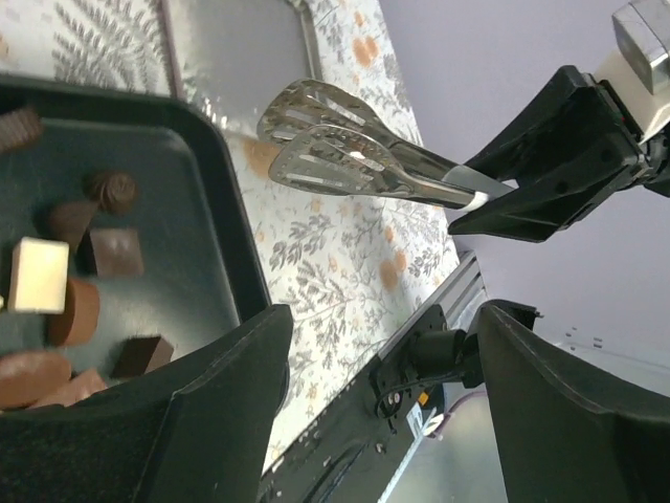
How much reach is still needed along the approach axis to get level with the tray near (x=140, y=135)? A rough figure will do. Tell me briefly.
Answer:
Something like 7 inches.
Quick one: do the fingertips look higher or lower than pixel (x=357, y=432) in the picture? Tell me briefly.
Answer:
In the picture, the fingertips appear higher than pixel (x=357, y=432).
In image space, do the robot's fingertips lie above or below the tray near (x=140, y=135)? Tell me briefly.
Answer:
The robot's fingertips appear below the tray near (x=140, y=135) in the image.
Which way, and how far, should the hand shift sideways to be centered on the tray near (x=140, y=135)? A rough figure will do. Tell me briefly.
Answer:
Roughly 7 inches left for the tray near (x=140, y=135).
